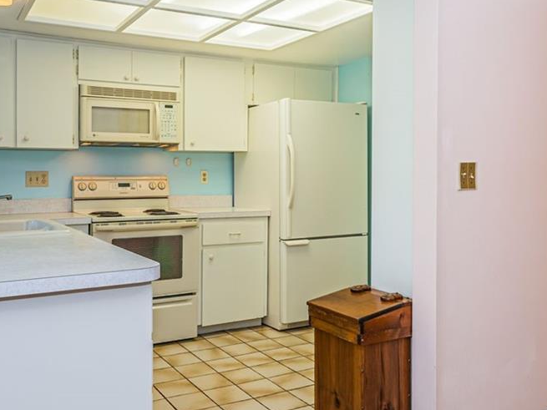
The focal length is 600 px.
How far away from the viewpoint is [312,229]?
4.69 metres

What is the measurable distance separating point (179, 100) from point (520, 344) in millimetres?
3016

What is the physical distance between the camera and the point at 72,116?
14.0ft

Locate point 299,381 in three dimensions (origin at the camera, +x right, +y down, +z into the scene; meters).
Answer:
(0.14, 1.04, 3.46)

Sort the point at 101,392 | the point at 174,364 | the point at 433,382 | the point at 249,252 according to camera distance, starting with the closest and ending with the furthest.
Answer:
the point at 101,392, the point at 433,382, the point at 174,364, the point at 249,252

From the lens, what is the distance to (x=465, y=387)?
2648 millimetres

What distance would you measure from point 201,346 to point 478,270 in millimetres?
2151

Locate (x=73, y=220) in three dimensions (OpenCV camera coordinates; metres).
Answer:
(-1.39, 0.12, 4.04)

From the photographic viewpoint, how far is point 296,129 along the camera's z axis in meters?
4.59

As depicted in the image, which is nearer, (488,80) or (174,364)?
(488,80)

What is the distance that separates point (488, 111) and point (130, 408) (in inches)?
77.2

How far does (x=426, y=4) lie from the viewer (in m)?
2.63

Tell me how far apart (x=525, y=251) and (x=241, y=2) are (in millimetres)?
2209

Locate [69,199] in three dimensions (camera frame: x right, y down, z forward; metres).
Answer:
(-1.59, -0.04, 4.54)

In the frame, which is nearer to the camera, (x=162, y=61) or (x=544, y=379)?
(x=544, y=379)

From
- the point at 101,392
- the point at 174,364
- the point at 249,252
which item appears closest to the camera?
the point at 101,392

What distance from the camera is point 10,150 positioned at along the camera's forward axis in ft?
14.2

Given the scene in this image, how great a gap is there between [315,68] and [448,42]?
9.80 ft

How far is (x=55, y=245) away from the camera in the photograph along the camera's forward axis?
2176 mm

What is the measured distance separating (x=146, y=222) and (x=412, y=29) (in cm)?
223

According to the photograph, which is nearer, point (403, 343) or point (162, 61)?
point (403, 343)

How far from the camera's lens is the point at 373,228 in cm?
293

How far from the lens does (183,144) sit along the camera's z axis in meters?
4.74
